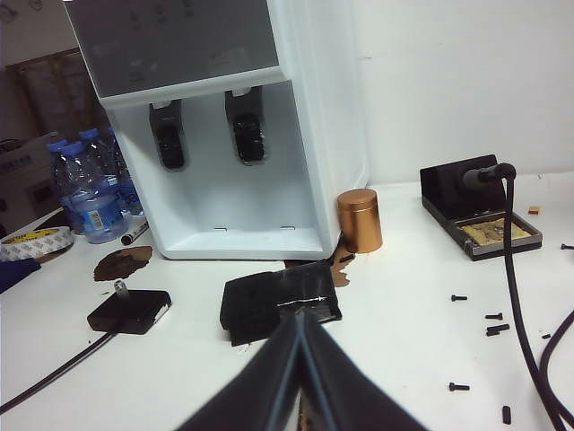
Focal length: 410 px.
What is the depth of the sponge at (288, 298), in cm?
37.5
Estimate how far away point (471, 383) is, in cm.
28.3
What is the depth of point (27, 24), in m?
1.76
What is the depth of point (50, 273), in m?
0.59
